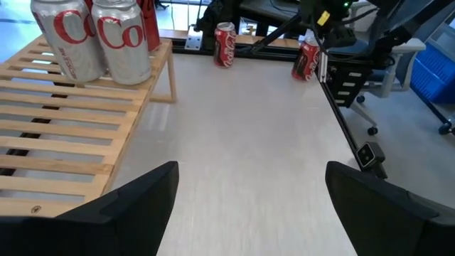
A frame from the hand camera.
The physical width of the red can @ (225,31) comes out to 6 cm.
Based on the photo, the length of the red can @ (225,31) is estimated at 13 cm.
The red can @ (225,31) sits 65 cm from the camera.
